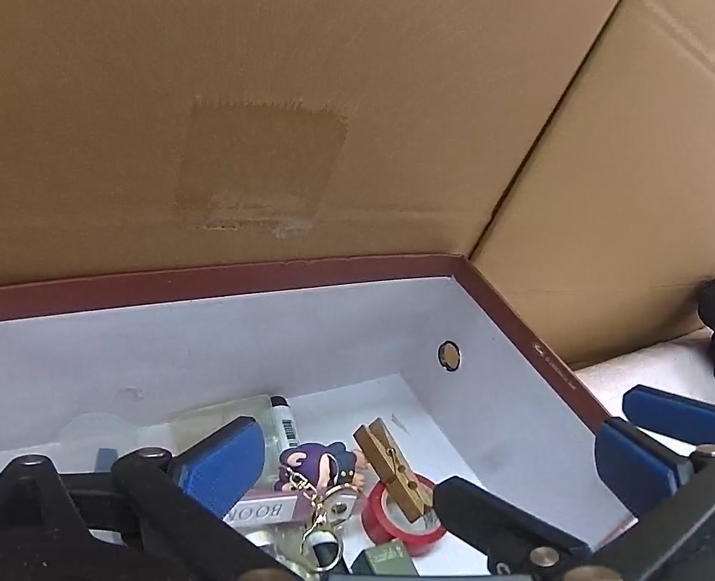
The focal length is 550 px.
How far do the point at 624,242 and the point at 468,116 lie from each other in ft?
0.803

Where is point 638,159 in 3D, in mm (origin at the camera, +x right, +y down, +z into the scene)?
(200, -95, 353)

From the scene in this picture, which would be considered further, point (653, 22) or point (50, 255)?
point (653, 22)

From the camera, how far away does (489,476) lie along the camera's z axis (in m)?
0.333

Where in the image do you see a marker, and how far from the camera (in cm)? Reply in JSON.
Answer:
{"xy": [288, 421], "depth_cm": 31.2}

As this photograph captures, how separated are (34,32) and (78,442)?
0.197 metres

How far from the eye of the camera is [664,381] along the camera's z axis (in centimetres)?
53.9

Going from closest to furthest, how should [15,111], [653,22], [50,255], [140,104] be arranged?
1. [15,111]
2. [140,104]
3. [50,255]
4. [653,22]

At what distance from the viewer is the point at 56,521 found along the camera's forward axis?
7.1 cm

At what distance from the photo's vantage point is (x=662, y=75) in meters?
0.299

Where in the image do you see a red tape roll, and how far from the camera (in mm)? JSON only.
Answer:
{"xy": [399, 521], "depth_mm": 285}

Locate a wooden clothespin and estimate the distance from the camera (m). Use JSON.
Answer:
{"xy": [391, 473], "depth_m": 0.288}

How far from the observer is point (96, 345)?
23.6cm

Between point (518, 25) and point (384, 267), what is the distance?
0.149 m

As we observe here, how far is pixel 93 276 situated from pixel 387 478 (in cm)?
18.3

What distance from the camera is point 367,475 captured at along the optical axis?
12.37 inches

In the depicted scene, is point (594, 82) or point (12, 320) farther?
point (594, 82)

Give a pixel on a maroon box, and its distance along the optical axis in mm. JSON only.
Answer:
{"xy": [199, 287], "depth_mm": 249}

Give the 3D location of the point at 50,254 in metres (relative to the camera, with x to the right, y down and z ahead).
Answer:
(-0.125, -0.014, 0.198)

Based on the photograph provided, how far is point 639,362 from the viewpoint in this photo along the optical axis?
558mm

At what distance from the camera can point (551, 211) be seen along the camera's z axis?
1.142 ft

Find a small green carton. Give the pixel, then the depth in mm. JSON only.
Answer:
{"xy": [388, 562], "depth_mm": 256}
